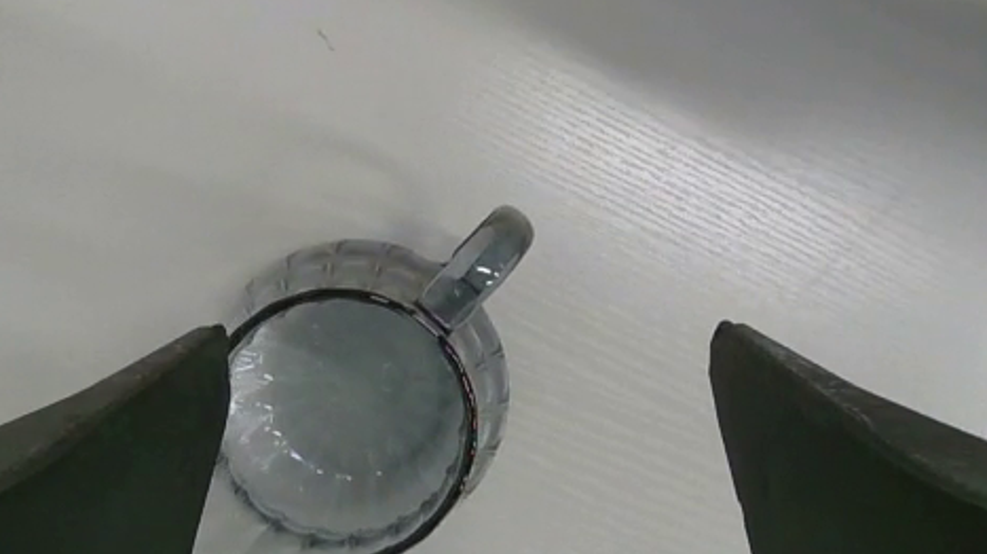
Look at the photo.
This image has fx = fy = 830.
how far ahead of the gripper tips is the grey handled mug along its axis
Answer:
80 mm
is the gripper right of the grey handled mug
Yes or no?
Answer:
Yes
